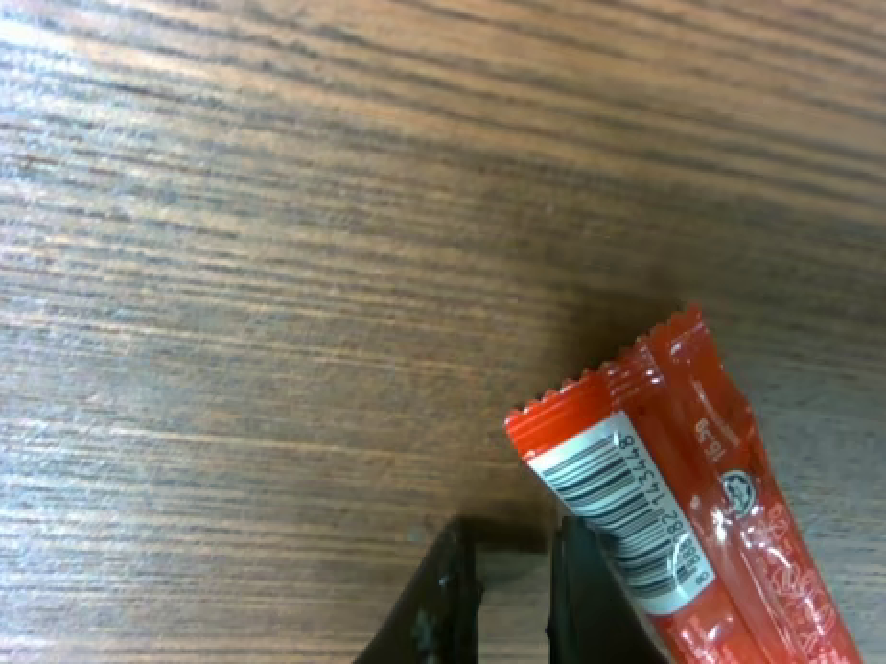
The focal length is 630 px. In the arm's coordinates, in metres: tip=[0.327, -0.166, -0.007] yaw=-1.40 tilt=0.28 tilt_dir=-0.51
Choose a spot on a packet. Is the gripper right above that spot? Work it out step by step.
Packet: pixel (639, 440)
Going straight down, the gripper lands at: (507, 537)
Gap right in the picture: about 0.018 m
Gap up in the picture: about 0.019 m
Picture right, in the arm's axes = (cos(yaw), sin(yaw)) = (cos(-1.40), sin(-1.40)) = (0.170, -0.985)
Picture up, in the arm's axes = (-sin(yaw), cos(yaw)) = (0.985, 0.170)
Move = gap right * picture right + gap up * picture up = 0.018 * (0.170, -0.985) + 0.019 * (0.985, 0.170) = (0.022, -0.014) m
Target = tip + move = (0.327, -0.166) + (0.022, -0.014) = (0.349, -0.180) m
Distance to move = sqrt(0.022^2 + (-0.014)^2) = 0.026 m
Lined up (within 0.02 m)? 0.026 >= 0.02, so no
